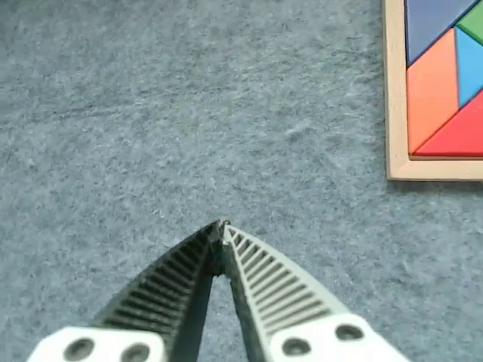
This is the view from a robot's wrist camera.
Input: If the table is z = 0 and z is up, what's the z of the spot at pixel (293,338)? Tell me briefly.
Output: It's 0.121 metres up.
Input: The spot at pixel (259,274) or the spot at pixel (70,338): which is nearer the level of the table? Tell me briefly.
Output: The spot at pixel (259,274) is lower.
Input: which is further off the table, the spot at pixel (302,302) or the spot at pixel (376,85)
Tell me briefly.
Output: The spot at pixel (302,302) is higher.
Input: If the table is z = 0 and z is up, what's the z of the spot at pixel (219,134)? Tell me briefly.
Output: It's 0.000 metres up.
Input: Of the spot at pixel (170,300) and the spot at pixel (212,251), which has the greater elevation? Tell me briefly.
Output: The spot at pixel (170,300) is higher.
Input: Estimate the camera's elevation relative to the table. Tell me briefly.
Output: It's 0.200 metres up.
